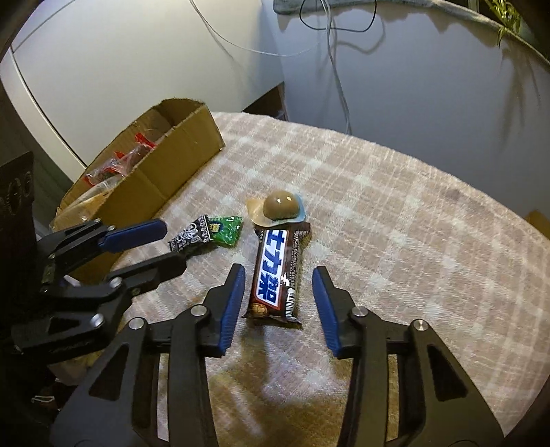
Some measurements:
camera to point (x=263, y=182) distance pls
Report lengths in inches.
7.9 inches

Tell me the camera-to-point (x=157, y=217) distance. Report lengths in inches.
8.3 inches

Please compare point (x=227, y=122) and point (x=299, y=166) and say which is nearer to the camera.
point (x=299, y=166)

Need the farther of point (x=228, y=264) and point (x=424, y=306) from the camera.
point (x=228, y=264)

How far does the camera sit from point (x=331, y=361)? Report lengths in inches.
4.2 inches

